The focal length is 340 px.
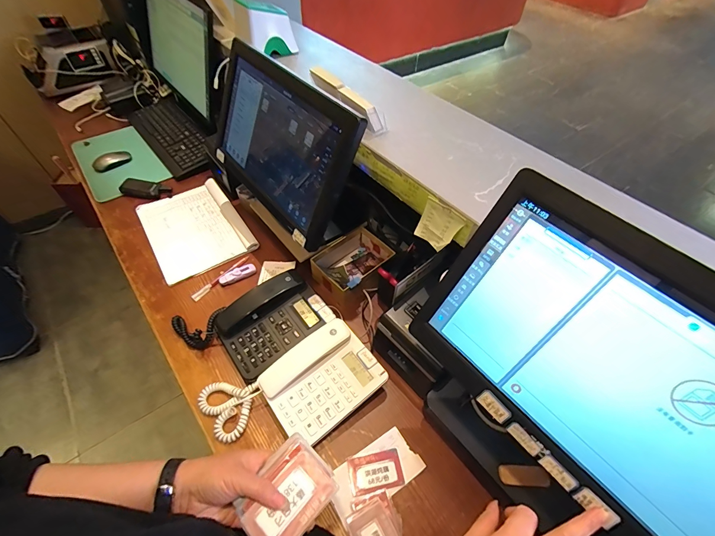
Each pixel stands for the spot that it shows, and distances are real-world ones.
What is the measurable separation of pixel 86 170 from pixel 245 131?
2.363 ft

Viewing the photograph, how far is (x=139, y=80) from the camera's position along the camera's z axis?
1.352 m

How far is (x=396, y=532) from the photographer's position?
0.491 m

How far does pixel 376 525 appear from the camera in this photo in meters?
0.492

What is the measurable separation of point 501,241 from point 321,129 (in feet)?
1.124

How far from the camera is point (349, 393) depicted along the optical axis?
58.6 cm

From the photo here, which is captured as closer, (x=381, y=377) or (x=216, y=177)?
(x=381, y=377)

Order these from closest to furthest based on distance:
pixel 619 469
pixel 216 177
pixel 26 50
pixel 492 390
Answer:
pixel 619 469, pixel 492 390, pixel 216 177, pixel 26 50

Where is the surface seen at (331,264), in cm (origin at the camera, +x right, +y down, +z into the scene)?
(-6.5, -0.8, 83.1)

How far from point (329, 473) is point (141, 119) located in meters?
1.377

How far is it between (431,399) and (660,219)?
44.8 cm

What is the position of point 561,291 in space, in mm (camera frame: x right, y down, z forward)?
(212, 24, 350)

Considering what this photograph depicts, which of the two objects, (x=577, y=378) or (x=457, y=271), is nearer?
(x=577, y=378)

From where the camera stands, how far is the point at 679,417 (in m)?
0.298

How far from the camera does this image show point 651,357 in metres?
0.308

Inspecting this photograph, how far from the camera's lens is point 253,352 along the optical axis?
0.648m

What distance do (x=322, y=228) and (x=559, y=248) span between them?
387 millimetres

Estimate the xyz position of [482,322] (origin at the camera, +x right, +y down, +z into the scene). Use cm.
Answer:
(15.2, 6.6, 40.8)

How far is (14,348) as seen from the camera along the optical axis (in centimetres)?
156.4

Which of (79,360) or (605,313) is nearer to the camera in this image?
(605,313)

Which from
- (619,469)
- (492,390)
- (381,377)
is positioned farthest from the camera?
(381,377)

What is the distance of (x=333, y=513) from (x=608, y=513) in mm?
371

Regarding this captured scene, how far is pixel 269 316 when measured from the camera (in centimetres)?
69.0
